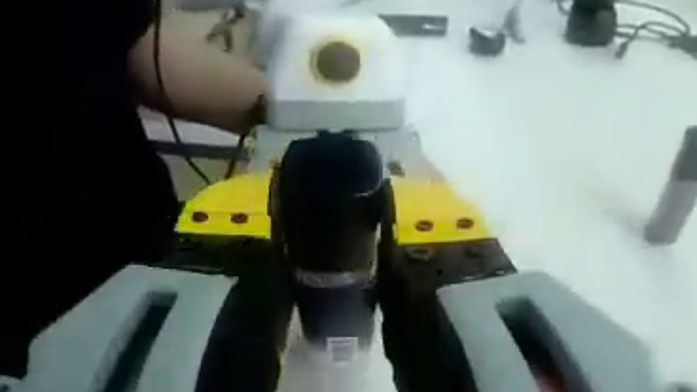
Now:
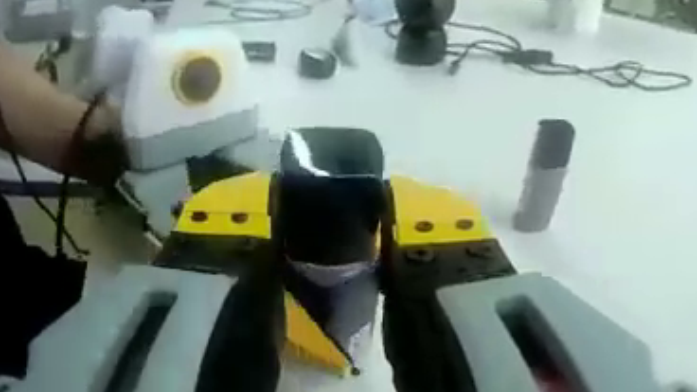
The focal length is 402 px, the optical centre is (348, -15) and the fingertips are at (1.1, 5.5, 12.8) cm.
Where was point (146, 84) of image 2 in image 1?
[287, 64]
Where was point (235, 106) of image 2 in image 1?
[374, 89]
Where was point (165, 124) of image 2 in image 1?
[304, 102]
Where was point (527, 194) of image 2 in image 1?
[662, 204]
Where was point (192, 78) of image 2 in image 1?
[329, 61]
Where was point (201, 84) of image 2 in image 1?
[338, 66]
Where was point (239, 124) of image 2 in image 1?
[375, 105]
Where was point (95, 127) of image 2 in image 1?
[254, 99]
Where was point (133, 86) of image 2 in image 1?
[275, 66]
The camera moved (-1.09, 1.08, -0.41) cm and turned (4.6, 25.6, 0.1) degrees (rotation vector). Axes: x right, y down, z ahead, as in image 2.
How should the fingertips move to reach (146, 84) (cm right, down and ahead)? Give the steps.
Match in image 1: (287, 64)
Lens distortion: too large to triangulate
Depth ≈ 16.5 cm
Right of the camera ≈ -9.3 cm
Down from the camera ≈ 4.6 cm
From the fingertips = (right, down, depth) − fingertips = (-9.3, 4.6, 16.5) − (1.1, 5.5, 12.8) = (-10.4, -0.9, 3.7) cm
Would closing now pinch that exact spot? no
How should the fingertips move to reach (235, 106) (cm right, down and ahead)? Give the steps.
Match in image 1: (374, 89)
Lens distortion: too large to triangulate
Depth ≈ 19.5 cm
Right of the camera ≈ -5.8 cm
Down from the camera ≈ 6.3 cm
From the fingertips = (right, down, depth) − fingertips = (-5.8, 6.3, 19.5) − (1.1, 5.5, 12.8) = (-6.9, 0.8, 6.7) cm
Would closing now pinch that exact spot? no
